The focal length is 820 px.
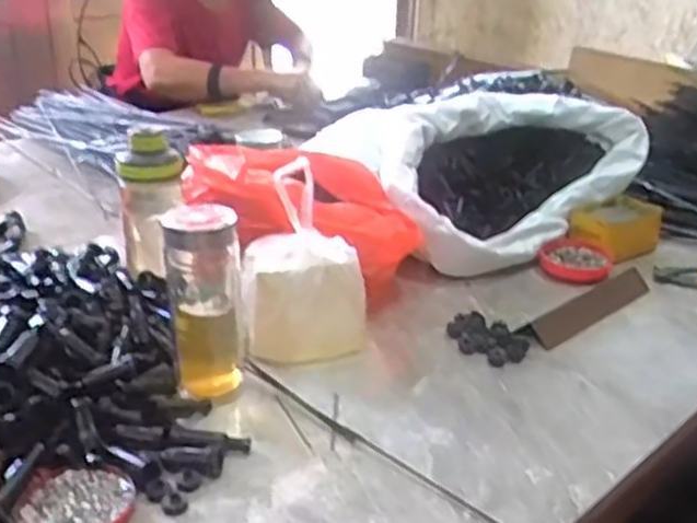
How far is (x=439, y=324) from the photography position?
2.910 feet

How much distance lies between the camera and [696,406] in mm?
763

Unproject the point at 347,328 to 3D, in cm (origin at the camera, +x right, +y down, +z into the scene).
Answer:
(-0.1, 6.8, 83.0)

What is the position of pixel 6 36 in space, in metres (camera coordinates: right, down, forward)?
(-0.844, -0.555, 2.055)

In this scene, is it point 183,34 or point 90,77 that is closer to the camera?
point 183,34

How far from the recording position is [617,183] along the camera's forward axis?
1.071 meters

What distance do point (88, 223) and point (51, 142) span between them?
12.55 inches

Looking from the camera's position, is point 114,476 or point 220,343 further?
point 220,343

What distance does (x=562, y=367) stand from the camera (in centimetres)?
81.9

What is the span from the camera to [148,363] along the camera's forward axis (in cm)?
75.7

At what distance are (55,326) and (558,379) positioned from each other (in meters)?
0.476

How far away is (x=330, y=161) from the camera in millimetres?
1012

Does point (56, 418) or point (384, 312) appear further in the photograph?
point (384, 312)

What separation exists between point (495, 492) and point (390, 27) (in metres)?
2.386

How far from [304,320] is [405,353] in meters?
0.111

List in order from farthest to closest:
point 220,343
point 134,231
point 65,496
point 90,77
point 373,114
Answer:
1. point 90,77
2. point 373,114
3. point 134,231
4. point 220,343
5. point 65,496

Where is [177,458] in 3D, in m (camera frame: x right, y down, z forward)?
(-0.136, 0.158, 0.659)

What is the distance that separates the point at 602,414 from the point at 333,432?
0.249 m

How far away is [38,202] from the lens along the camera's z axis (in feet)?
3.872

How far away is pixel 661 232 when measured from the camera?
1116mm

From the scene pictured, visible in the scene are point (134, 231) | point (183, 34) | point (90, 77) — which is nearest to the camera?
point (134, 231)

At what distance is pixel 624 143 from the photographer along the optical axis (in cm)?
110.8

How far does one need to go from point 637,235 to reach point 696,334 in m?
0.239
